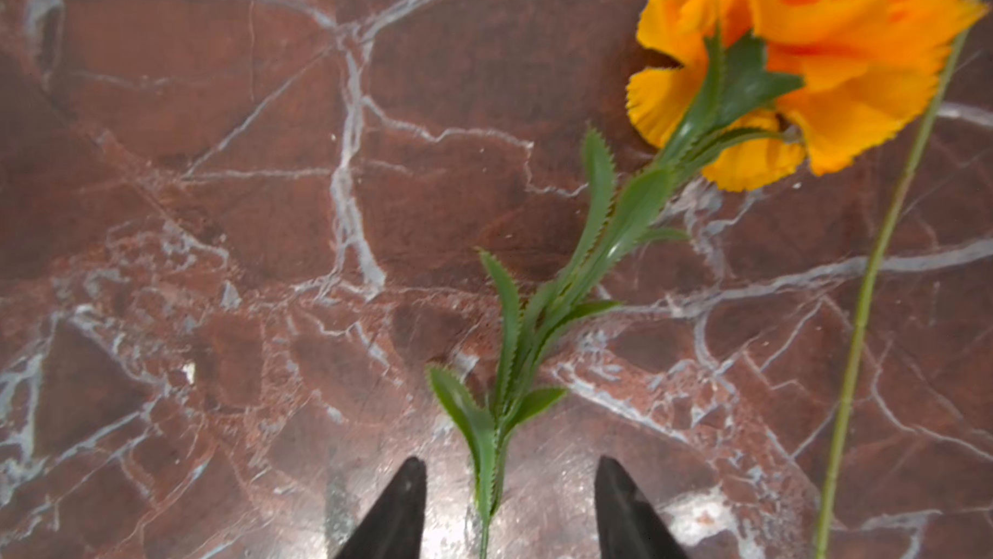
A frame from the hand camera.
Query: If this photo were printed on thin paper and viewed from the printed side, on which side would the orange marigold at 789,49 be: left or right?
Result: Right.
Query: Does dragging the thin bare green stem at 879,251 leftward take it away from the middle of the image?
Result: No.
